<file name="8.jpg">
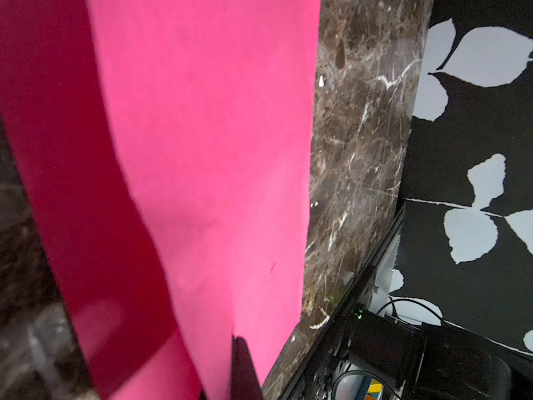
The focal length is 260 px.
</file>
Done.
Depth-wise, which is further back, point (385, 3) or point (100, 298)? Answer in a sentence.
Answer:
Between point (385, 3) and point (100, 298), the object deeper in the scene is point (385, 3).
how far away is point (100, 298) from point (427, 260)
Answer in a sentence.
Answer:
Taking depth into account, point (427, 260) and point (100, 298) are 64.7 centimetres apart.
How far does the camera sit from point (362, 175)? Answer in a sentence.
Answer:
The camera sees point (362, 175) at a depth of 28.7 centimetres.
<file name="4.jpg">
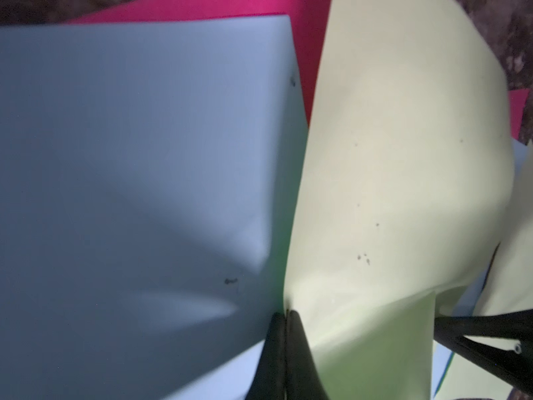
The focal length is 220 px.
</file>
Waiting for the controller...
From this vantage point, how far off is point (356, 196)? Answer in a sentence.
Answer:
In camera coordinates, point (356, 196) has a depth of 9.1 centimetres.
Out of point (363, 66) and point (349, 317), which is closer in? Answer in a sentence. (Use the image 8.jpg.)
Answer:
Out of point (363, 66) and point (349, 317), closest to the camera is point (363, 66).
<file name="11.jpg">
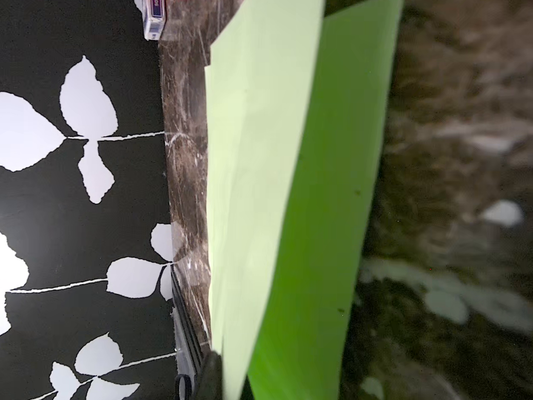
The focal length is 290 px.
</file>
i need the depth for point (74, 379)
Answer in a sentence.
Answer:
From where the picture was taken, point (74, 379) is about 45.7 centimetres away.
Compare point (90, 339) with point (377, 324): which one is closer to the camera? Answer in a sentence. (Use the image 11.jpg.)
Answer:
Of point (90, 339) and point (377, 324), the camera is closer to point (377, 324).
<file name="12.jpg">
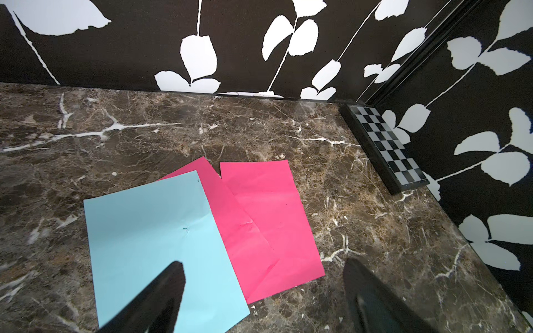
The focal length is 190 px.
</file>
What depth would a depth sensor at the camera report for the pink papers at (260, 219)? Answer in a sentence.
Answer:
Seen from the camera, the pink papers at (260, 219) lie at a depth of 32.1 centimetres.
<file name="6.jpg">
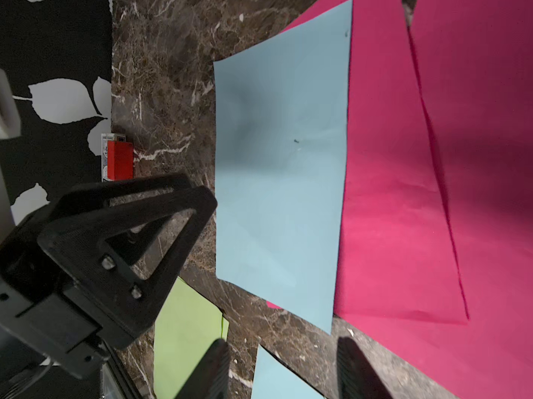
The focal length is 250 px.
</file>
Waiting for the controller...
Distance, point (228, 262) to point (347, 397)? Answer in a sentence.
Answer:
Measured in 3D, the distance from point (228, 262) to point (347, 397) is 19.7 centimetres.
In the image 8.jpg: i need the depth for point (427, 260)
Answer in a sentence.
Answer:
The camera is separated from point (427, 260) by 59.4 centimetres.
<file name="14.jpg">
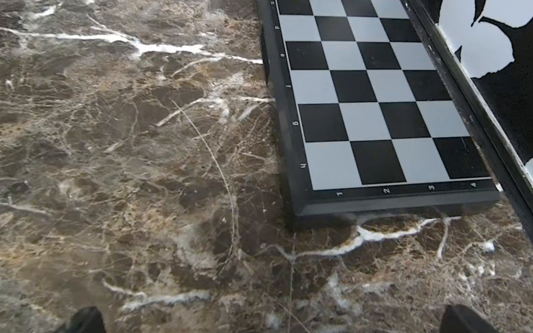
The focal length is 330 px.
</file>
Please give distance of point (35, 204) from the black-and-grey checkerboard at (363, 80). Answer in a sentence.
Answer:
The real-world distance between point (35, 204) and the black-and-grey checkerboard at (363, 80) is approximately 24.6 centimetres.
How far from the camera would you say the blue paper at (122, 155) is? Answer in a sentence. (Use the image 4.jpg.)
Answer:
The estimated depth of the blue paper at (122, 155) from the camera is 6.9 centimetres.
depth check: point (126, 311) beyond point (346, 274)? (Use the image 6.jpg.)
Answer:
no
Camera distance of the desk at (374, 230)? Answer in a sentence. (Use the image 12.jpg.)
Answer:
The photo places the desk at (374, 230) at a depth of 39.9 centimetres.
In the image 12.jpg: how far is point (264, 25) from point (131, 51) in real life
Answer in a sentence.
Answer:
The segment joining point (131, 51) and point (264, 25) has a length of 25.6 centimetres.
